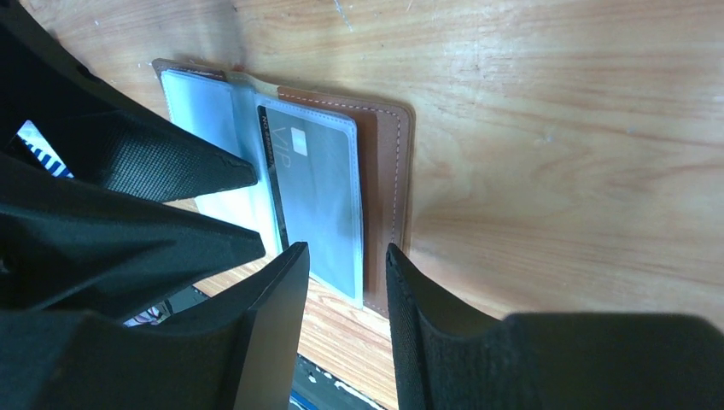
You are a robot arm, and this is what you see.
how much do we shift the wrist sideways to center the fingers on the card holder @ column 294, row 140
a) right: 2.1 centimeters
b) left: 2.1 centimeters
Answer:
b
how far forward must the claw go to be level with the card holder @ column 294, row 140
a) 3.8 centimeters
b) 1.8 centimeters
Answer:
a
